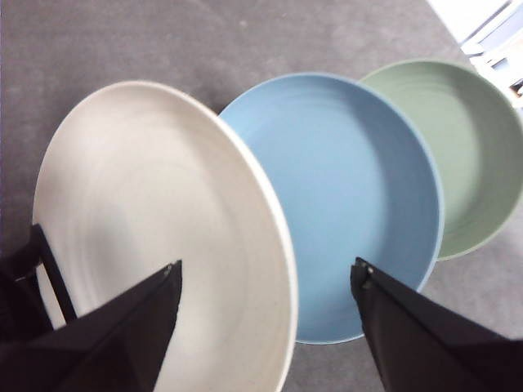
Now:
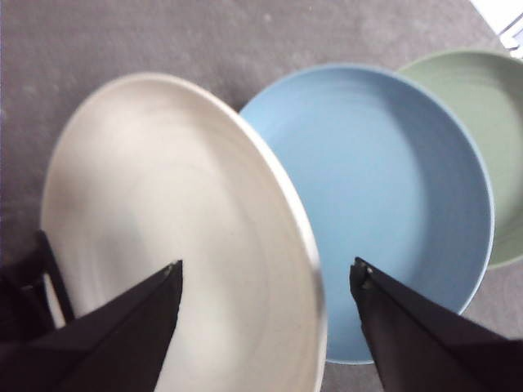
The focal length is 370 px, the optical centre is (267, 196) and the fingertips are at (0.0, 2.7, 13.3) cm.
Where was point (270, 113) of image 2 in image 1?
[248, 116]
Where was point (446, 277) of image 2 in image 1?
[403, 266]
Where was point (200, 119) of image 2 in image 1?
[185, 122]
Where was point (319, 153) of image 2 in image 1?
[292, 153]
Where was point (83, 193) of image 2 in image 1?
[73, 189]
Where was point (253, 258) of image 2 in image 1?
[235, 245]
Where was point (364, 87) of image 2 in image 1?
[332, 94]
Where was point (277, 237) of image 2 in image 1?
[256, 229]
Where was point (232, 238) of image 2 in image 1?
[215, 231]
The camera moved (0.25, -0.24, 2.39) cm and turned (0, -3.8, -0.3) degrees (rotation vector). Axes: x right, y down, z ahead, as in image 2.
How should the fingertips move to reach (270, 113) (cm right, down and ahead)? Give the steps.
In image 1: (248, 116)
Lens distortion: small
With the camera's turn undone = (248, 116) rotated by (0, 3.8, 0.3) degrees = (273, 116)
Disparity in x = 273 − 270 = 3 px, too small to triangulate
Depth by eye ≈ 28.3 cm
Right of the camera = (x − centre x) × depth / focal length = (270 − 267) × 28.3 / 370 = 0.2 cm
Down from the camera = (y − centre y) × depth / focal length = (113 − 196) × 28.3 / 370 = -6.3 cm
Offset = (right, down, depth) − fingertips = (0.2, -6.3, 28.3) − (0.0, 2.7, 13.3) = (0.2, -9.0, 15.0) cm
Between the fingers? no
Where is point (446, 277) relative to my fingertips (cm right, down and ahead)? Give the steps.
In image 1: (403, 266)
Lens distortion: small, but there's too little parallax to triangulate reliably
Depth by eye ≈ 22.1 cm
Right of the camera = (x − centre x) × depth / focal length = (446 − 267) × 22.1 / 370 = 10.7 cm
Down from the camera = (y − centre y) × depth / focal length = (277 − 196) × 22.1 / 370 = 4.8 cm
Offset = (right, down, depth) − fingertips = (10.7, 4.8, 22.1) − (0.0, 2.7, 13.3) = (10.7, 2.1, 8.8) cm
Between the fingers? no
